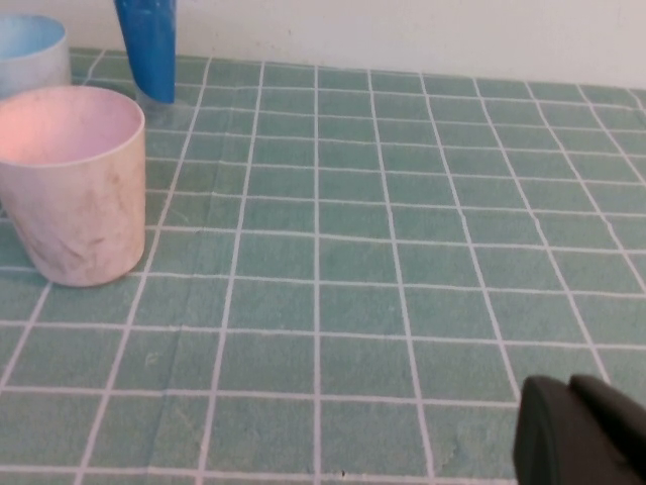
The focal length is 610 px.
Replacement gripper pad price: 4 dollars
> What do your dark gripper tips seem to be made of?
Black plastic or rubber
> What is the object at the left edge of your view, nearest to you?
A pink cup
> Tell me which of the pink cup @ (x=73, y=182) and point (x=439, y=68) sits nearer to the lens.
pink cup @ (x=73, y=182)
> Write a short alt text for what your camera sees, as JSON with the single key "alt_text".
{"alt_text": "A green gridded surface with a few containers at the left and dark gripper tips at the lower right."}
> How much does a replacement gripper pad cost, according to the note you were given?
4 dollars
